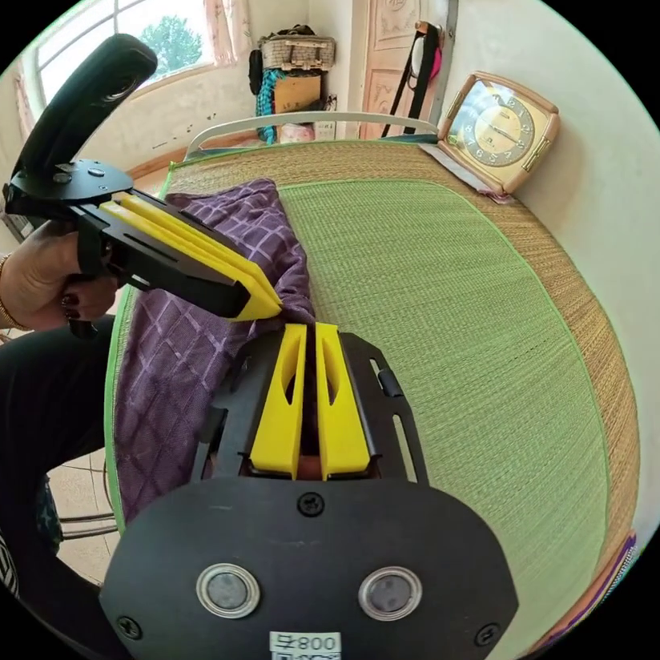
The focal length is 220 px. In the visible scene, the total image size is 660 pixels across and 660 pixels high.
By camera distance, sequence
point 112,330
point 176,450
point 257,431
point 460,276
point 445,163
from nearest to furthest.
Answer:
point 257,431 → point 176,450 → point 112,330 → point 460,276 → point 445,163

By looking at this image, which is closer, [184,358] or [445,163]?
[184,358]

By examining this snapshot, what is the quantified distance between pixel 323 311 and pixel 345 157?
397 mm

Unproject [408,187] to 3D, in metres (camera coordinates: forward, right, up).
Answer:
(0.353, 0.148, 0.258)

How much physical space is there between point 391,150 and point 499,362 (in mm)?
531

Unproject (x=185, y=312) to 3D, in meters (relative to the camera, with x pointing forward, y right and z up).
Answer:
(0.179, -0.132, 0.017)

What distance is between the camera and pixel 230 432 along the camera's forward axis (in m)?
0.06

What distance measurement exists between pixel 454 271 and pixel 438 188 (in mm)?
236

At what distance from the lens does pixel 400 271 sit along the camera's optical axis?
0.25 metres

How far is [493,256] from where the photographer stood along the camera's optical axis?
28.5cm

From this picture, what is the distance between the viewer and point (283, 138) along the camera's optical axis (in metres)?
1.19

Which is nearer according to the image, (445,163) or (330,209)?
(330,209)

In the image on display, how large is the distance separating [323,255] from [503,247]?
0.31 meters

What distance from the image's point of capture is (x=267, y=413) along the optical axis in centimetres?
7.1

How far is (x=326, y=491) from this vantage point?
47mm

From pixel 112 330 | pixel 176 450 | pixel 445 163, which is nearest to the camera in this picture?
pixel 176 450

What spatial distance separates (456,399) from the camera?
0.19m

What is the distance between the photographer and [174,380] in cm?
14.9

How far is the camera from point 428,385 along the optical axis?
0.19 meters

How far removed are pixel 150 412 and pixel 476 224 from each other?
500 millimetres

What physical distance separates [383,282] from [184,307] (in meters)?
0.20

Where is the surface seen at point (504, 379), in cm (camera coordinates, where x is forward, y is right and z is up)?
(19.6, 18.6, -5.0)

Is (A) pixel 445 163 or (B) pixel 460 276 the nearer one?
(B) pixel 460 276
